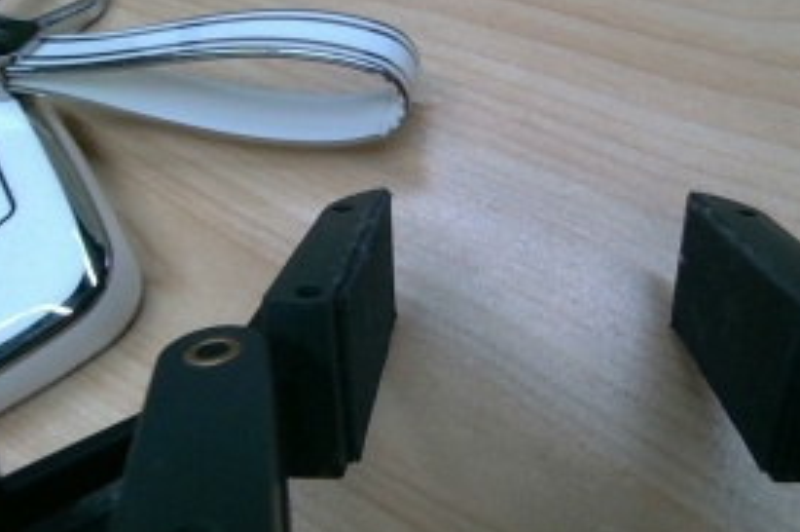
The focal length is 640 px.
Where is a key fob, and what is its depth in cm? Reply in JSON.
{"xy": [1, 276], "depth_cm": 9.8}
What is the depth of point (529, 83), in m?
0.135
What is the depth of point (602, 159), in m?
0.126
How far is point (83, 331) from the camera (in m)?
0.100
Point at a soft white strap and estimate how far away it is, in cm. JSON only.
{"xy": [100, 68], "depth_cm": 11.6}
